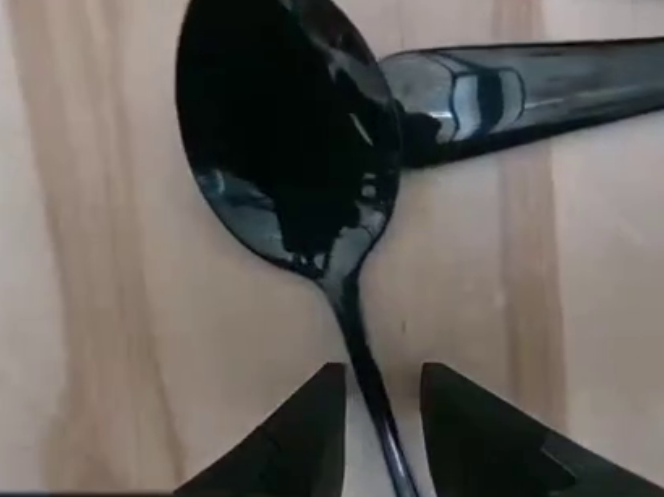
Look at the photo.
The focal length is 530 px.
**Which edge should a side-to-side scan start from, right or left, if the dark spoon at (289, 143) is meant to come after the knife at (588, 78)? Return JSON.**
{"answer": "right"}

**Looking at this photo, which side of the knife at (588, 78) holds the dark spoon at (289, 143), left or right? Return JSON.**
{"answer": "left"}

